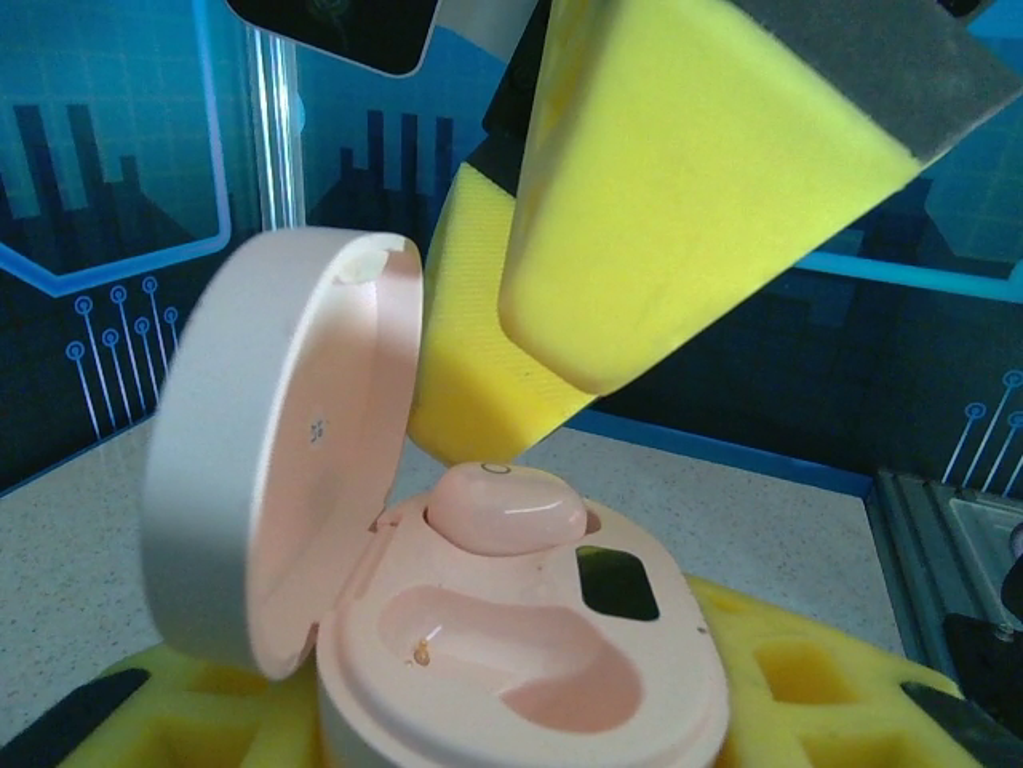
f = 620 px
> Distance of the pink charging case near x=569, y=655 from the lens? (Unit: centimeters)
Roughly 6.0 cm.
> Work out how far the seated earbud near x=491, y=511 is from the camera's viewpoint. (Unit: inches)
Roughly 2.9 in.
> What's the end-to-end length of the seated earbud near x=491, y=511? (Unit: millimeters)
Roughly 20 mm.
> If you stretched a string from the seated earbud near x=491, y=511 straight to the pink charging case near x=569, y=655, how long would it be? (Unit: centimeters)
Roughly 2.0 cm.
